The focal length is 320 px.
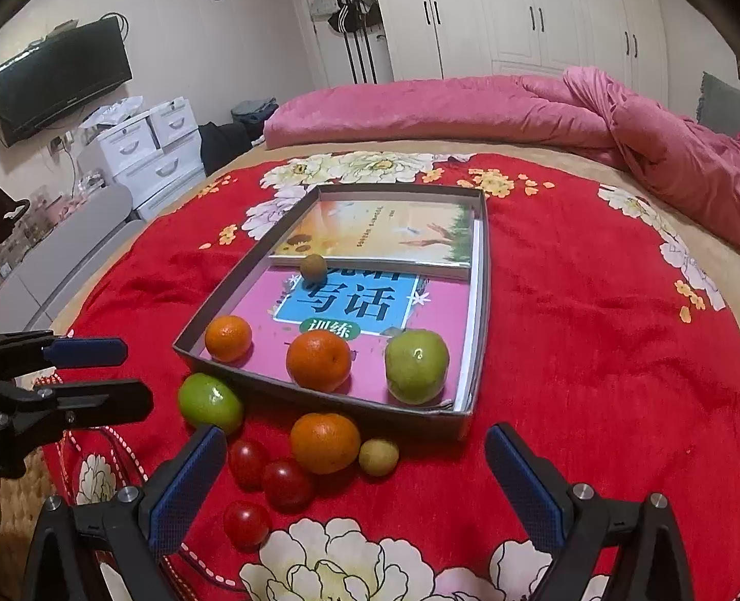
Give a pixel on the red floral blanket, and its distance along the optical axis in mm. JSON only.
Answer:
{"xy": [591, 360], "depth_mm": 188}

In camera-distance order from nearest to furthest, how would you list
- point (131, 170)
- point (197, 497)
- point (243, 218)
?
point (197, 497)
point (243, 218)
point (131, 170)

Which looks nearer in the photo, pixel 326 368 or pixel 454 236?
pixel 326 368

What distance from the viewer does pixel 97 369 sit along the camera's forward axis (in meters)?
0.246

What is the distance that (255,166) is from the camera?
0.608 metres

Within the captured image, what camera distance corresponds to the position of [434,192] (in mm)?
374

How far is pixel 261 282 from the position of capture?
309mm

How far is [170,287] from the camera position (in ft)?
1.122

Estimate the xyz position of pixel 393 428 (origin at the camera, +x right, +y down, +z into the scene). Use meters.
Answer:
(0.014, 0.074, 0.172)

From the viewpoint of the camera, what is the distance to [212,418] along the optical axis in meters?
0.180

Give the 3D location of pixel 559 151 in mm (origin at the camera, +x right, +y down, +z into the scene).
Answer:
(437, -359, 573)

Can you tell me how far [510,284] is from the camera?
255 mm

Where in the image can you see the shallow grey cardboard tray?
(478, 304)

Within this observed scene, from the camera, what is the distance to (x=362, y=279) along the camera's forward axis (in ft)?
0.941

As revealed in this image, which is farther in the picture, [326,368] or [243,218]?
[243,218]

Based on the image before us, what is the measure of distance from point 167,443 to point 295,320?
14.8 cm

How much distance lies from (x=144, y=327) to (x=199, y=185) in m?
0.532

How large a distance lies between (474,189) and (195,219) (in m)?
0.434

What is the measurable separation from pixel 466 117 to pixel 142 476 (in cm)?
80.3
